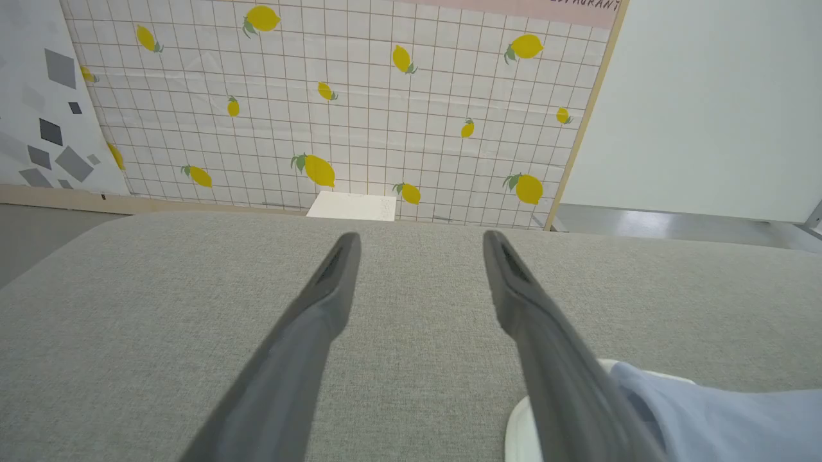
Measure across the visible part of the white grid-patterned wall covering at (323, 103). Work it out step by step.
Physical span ≈ 127.0 cm
Opposite edges: (88, 84), (579, 125)
Span in the image = √((579 − 88)² + (125 − 84)²) = 493 px
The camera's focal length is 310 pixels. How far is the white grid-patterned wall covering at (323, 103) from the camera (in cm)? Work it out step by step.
Depth = focal length × physical span ÷ span in the image = 310 × 127.0 ÷ 493 = 79.9 cm
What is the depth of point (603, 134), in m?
0.98
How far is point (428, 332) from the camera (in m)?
0.24
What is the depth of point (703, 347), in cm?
24.7
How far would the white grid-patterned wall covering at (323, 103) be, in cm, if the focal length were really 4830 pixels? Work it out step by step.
Depth = focal length × physical span ÷ span in the image = 4830 × 127.0 ÷ 493 = 1244.2 cm
